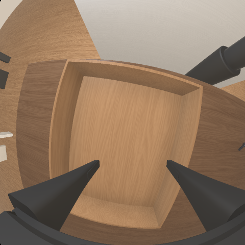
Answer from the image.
### For this image, determine the depth of the bin located at 123,138. Use cm.
Roughly 19.7 cm from the viewpoint.

### Which of these two is further from the camera: the surface at 72,32, the bolt located at 242,146?
The surface at 72,32, I'd say.

### Would you say the surface at 182,26 is behind the surface at 143,231, depth-wise, from the camera's view? True or false?
true

### What's the distance between the surface at 157,125 and the bolt located at 242,146, in cm?
My estimate is 26.7 cm.

